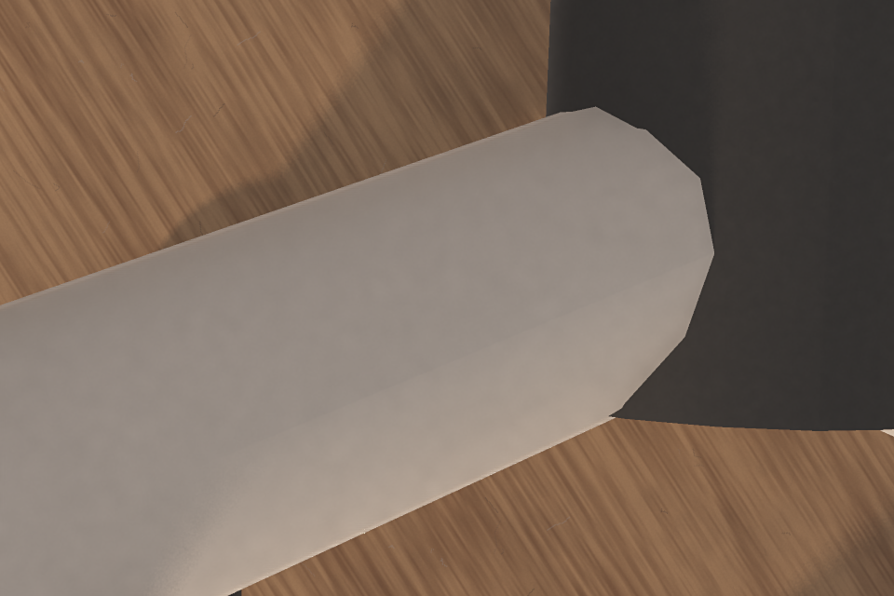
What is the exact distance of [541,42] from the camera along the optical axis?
59.9 centimetres

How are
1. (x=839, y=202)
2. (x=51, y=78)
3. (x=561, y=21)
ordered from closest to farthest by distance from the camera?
(x=839, y=202) → (x=561, y=21) → (x=51, y=78)

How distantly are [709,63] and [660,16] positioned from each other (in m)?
0.016

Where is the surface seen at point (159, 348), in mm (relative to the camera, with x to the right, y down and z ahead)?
(-54, 9, 230)

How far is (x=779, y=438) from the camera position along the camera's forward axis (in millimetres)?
601

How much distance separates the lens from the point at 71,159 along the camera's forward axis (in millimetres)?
600

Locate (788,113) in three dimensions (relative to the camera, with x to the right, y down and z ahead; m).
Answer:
(0.074, -0.040, 0.267)

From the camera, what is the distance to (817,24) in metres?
0.267

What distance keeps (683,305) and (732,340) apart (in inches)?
0.51

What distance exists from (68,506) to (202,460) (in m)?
0.025

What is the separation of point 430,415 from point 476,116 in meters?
0.371

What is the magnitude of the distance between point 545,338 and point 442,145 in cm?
35.6

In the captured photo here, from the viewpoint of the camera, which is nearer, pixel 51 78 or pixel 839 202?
pixel 839 202

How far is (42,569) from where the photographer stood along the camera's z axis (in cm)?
21.8

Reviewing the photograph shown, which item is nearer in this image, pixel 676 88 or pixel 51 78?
pixel 676 88

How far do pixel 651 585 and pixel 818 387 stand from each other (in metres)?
0.356

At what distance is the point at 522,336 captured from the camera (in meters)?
0.251

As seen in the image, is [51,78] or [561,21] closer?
[561,21]

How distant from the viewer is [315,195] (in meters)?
0.600

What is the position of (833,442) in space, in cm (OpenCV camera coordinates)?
(18.9, 7.1, 60.1)

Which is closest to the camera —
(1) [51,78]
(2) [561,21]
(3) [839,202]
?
(3) [839,202]

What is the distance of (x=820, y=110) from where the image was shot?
0.267m

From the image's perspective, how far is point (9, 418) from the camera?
0.219 metres
